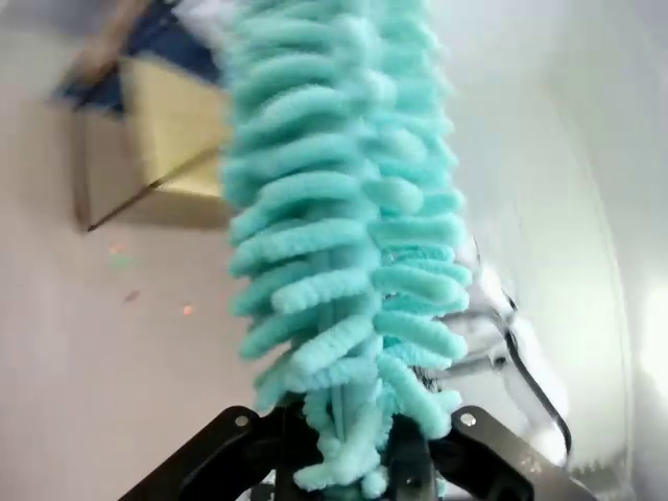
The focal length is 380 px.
(1) how much deeper in the frame is the shelf at pixel <172, 137> than the duster at pixel <334, 231>
Use mm.
Solution: 330 millimeters.
(2) Work out which of the spot at pixel <63, 434> and the spot at pixel <179, 129> is closer to the camera.
Solution: The spot at pixel <63, 434>.
(3) Which one is more in the foreground, the spot at pixel <356, 365> or the spot at pixel <117, 405>?
Solution: The spot at pixel <356, 365>.
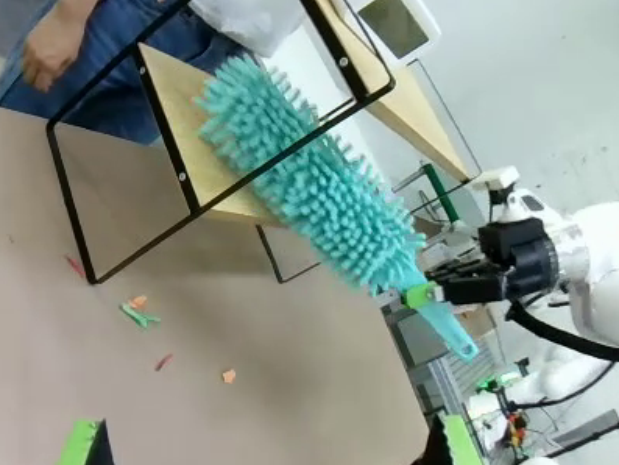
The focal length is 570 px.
(4) how much deeper in the frame is the spot at pixel <565, 264> than the shelf at pixel <176, 119>
Use mm.
Solution: 93 millimeters.
(5) Work out which of the spot at pixel <181, 122> and the spot at pixel <527, 252> is closer to the camera.
Solution: The spot at pixel <181, 122>.
(6) Which one is more in the foreground, the spot at pixel <466, 233> or the spot at pixel <463, 10>?
Solution: The spot at pixel <466, 233>.
